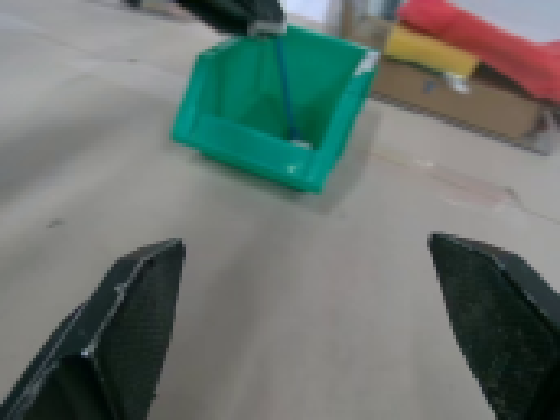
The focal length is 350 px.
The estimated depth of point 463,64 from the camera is 38.3 cm.
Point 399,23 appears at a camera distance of 39.6 cm.
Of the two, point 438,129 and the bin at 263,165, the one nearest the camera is the bin at 263,165.
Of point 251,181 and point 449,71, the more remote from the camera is point 449,71.
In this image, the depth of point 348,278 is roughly 20.9 cm.
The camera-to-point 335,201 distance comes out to 26.7 cm.
